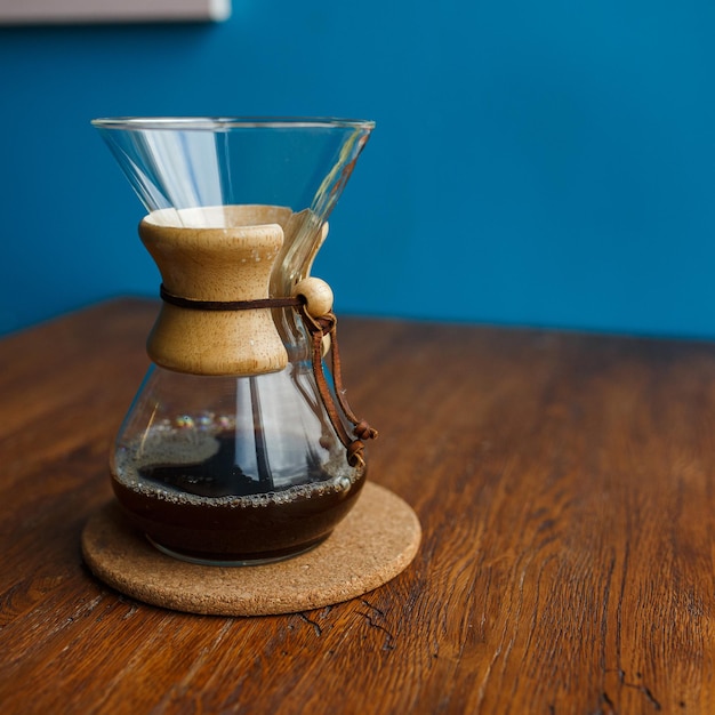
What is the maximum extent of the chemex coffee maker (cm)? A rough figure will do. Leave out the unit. 23
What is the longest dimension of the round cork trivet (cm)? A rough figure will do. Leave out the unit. 15
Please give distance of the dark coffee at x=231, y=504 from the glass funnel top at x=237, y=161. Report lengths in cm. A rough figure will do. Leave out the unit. 16
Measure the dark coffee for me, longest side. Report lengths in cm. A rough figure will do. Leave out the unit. 11
